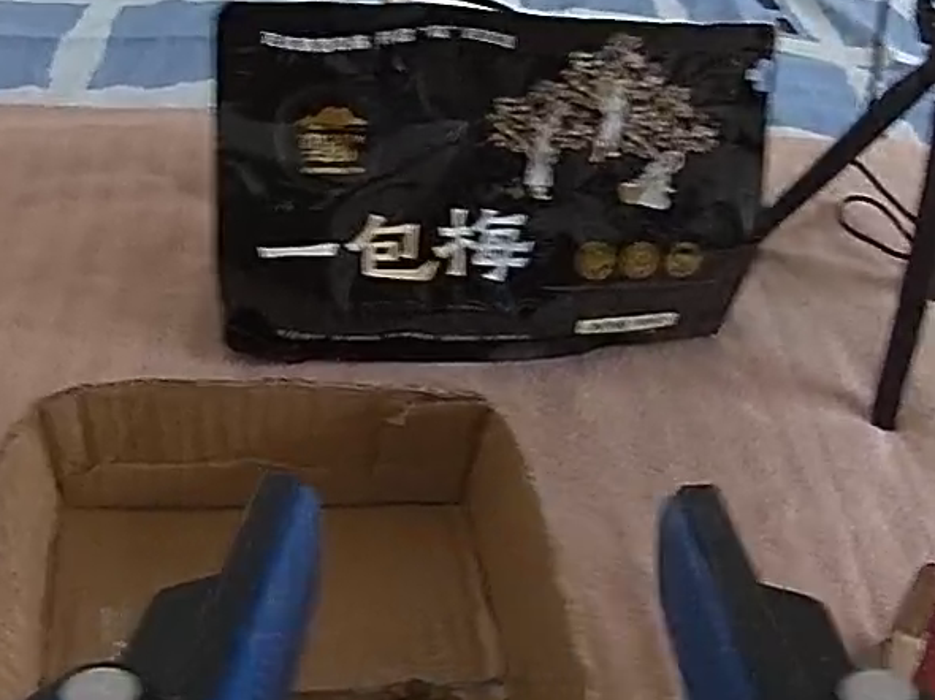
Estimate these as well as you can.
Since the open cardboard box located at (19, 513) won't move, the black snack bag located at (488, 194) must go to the left in the image to meet it.
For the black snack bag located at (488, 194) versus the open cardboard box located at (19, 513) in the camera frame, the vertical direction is up.
